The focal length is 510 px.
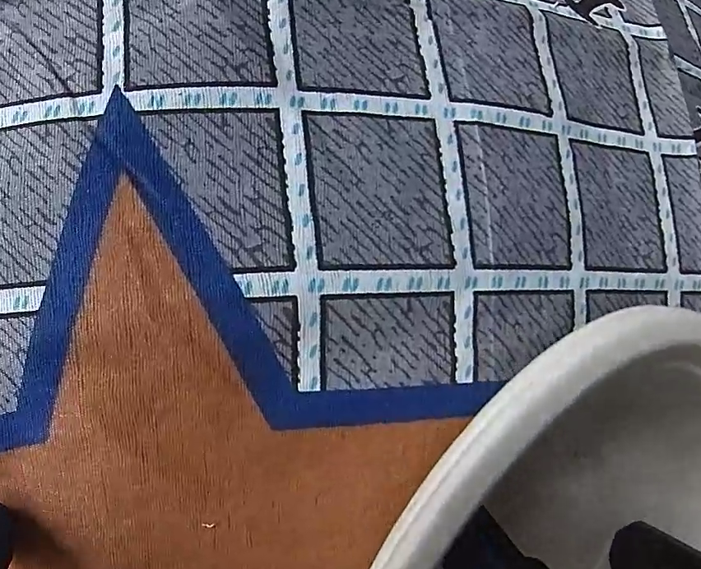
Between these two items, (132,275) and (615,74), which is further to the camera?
(615,74)

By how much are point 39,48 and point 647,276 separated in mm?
190

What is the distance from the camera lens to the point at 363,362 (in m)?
0.12

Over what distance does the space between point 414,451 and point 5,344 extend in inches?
4.10

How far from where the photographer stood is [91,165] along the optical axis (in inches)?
4.16

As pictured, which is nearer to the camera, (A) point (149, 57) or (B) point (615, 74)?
(A) point (149, 57)

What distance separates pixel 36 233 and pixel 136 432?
0.05m

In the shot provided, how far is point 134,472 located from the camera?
0.338 ft

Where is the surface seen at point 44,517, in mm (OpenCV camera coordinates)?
(-71, 55, 95)

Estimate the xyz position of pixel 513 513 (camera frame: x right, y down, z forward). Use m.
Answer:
(0.045, 0.057, 0.118)

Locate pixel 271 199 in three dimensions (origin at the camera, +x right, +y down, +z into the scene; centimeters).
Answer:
(-1.8, -2.0, 11.8)

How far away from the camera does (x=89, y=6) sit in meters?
0.11

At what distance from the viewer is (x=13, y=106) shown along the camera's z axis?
3.95 inches

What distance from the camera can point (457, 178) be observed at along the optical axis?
0.431ft

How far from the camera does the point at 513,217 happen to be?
13.4cm

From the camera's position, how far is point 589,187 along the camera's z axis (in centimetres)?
14.4

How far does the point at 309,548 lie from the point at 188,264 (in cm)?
7.6

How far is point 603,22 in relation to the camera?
155 millimetres

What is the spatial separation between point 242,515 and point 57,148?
0.10 metres

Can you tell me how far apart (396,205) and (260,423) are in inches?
2.47
